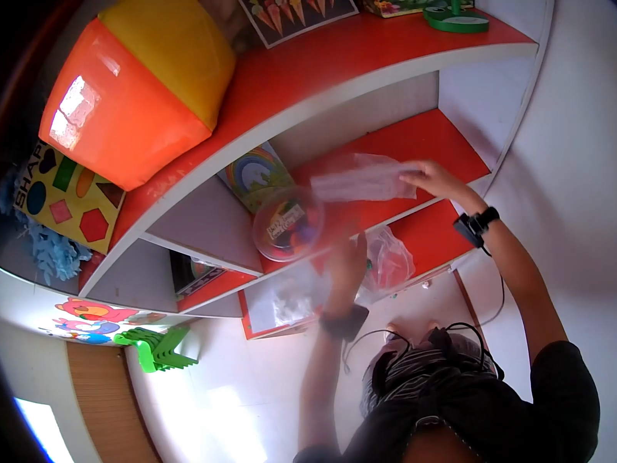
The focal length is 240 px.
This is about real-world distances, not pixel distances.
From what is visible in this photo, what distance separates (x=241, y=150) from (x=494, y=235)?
0.374 m

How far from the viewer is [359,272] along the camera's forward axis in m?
0.365

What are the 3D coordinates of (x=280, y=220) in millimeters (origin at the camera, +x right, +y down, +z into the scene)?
(-61, -24, 513)

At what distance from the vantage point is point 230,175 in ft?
1.796

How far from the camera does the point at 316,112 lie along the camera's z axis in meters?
0.205

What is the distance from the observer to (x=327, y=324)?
369mm

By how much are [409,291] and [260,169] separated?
1148 millimetres

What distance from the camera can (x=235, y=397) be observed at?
75.05 inches

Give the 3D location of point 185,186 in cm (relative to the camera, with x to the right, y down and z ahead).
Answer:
(-14.2, -5.2, 24.2)

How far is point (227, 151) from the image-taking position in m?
0.223

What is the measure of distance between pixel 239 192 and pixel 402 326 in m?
1.158

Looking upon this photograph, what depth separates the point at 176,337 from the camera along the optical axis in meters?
1.911

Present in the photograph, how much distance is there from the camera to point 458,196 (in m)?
0.330

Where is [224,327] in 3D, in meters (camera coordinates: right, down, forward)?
(-0.769, 0.832, 1.885)

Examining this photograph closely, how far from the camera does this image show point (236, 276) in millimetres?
613
